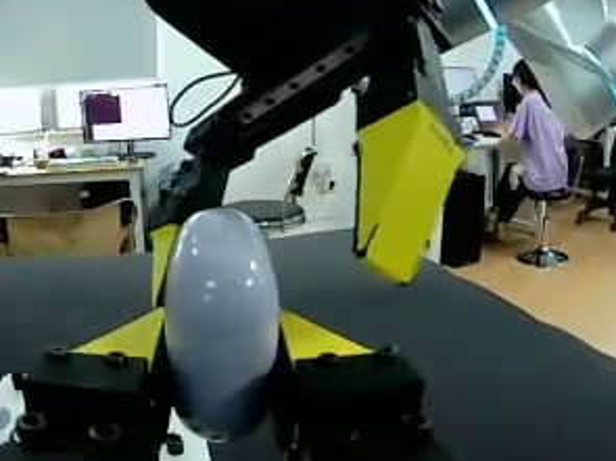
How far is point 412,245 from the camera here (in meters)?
0.103

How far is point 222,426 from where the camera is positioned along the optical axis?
0.103 metres

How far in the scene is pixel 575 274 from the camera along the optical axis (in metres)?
2.122

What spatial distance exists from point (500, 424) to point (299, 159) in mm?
1481

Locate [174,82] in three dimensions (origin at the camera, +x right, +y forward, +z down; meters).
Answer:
(-0.849, 2.615, -0.947)

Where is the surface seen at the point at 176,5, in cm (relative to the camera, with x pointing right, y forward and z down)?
(-5.3, 16.0, -9.4)

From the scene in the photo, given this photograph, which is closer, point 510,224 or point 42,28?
point 42,28

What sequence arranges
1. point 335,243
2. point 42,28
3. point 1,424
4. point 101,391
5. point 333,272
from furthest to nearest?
point 42,28, point 335,243, point 333,272, point 1,424, point 101,391

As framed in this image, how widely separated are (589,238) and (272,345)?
3.236m

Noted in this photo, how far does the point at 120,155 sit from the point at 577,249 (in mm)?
2939

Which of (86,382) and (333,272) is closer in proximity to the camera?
(86,382)

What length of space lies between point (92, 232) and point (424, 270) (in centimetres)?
107.9

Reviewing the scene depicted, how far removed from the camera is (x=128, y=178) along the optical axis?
2.058 m

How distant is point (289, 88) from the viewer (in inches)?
6.91

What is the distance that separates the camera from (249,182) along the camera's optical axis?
9.624ft

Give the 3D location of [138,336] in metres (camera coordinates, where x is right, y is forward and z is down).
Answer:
(-0.043, 0.107, 0.029)

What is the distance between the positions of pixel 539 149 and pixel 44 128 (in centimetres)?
301.6

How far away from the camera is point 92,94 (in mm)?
2298

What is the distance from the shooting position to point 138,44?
97.63 inches

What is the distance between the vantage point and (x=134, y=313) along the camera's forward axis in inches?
17.53

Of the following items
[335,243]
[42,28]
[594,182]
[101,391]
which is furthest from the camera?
[594,182]

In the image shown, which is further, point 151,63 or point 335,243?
point 151,63

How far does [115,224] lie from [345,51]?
1305 mm
